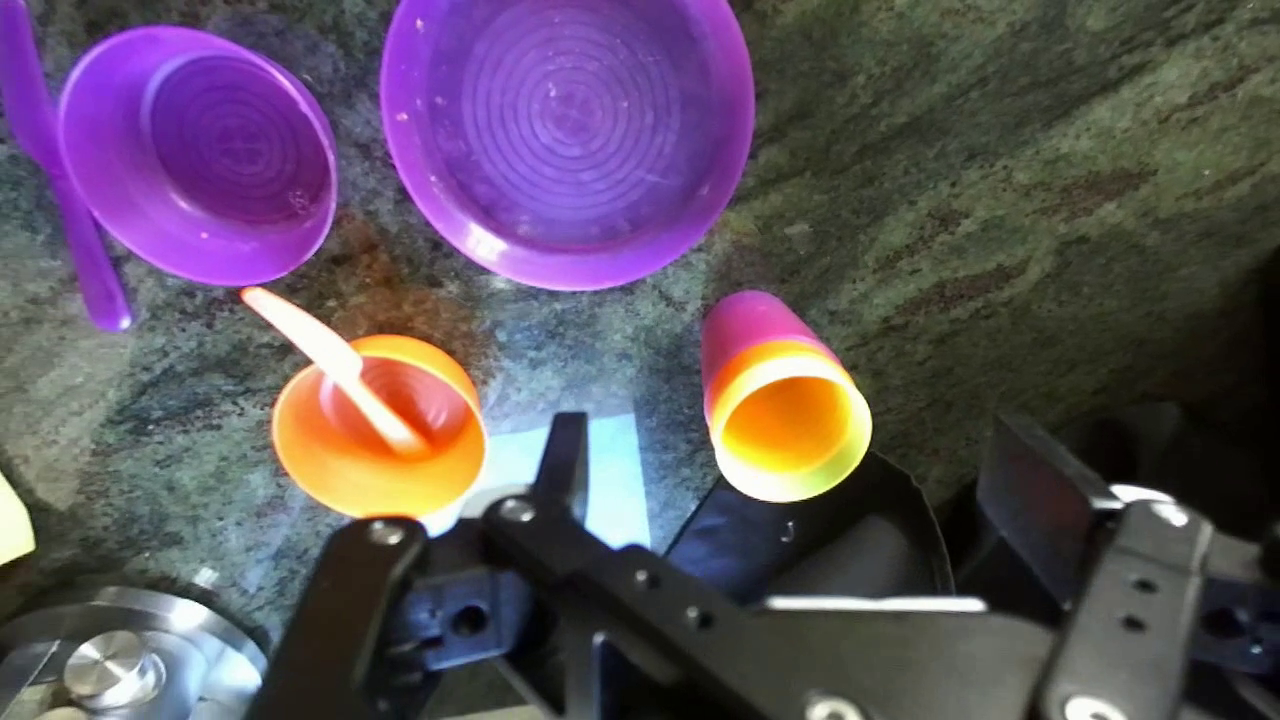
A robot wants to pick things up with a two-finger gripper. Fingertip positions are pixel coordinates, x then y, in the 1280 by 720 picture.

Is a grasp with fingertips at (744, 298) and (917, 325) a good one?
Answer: No

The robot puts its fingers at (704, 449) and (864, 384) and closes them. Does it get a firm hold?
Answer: Yes

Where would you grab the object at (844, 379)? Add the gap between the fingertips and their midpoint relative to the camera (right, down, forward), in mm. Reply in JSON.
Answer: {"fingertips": [[697, 438], [861, 373]], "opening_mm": 90, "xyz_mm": [68, 23, 377]}

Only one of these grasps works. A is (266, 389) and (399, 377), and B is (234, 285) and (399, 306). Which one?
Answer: A

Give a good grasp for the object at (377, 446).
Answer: [[268, 375], [410, 391]]

